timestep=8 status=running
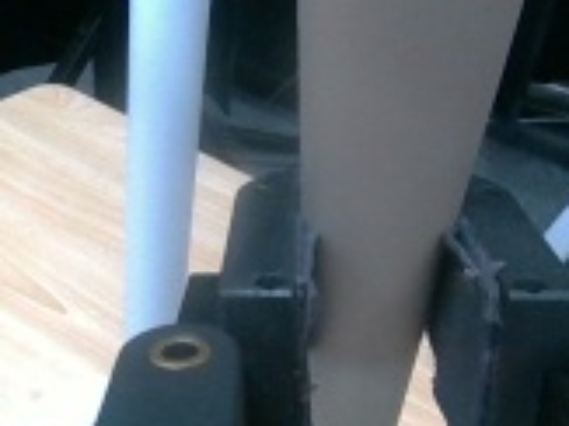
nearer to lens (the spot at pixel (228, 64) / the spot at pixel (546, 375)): spot at pixel (546, 375)
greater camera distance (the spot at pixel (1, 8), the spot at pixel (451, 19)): spot at pixel (1, 8)
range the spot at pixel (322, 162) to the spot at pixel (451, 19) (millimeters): 21
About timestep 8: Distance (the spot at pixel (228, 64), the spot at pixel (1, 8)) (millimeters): 530
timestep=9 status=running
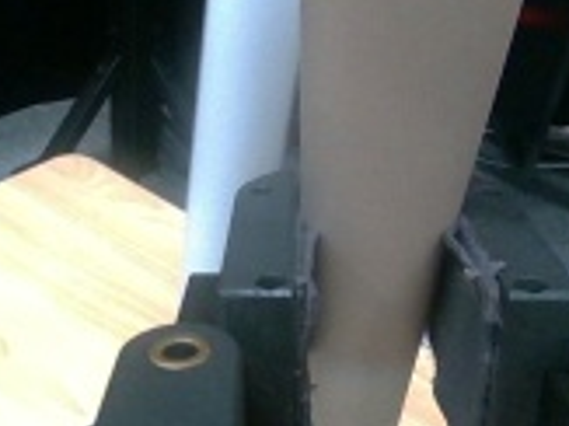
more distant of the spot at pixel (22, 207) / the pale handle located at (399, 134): spot at pixel (22, 207)
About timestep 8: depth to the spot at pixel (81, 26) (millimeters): 1673
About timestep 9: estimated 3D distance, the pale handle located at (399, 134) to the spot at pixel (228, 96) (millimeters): 83
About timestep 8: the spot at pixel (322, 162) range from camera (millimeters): 82
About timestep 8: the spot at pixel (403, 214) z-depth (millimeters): 83
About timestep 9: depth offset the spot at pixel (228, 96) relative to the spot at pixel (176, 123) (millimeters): -1644
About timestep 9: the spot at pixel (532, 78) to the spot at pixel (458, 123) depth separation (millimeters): 1690
